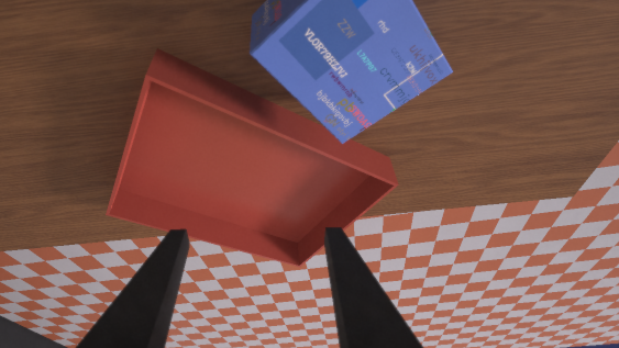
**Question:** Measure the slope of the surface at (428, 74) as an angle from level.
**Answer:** around 0 deg

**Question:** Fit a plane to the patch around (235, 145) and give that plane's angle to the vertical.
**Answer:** around 90 deg

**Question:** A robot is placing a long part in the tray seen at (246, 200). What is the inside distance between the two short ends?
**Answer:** around 173 mm

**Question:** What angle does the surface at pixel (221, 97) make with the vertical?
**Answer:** around 0 deg

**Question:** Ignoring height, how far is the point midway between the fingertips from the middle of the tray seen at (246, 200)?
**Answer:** around 64 mm

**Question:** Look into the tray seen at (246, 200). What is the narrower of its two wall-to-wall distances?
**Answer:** around 128 mm

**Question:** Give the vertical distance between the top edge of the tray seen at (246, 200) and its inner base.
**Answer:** around 26 mm

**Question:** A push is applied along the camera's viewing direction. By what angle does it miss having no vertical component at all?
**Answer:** around 45 deg

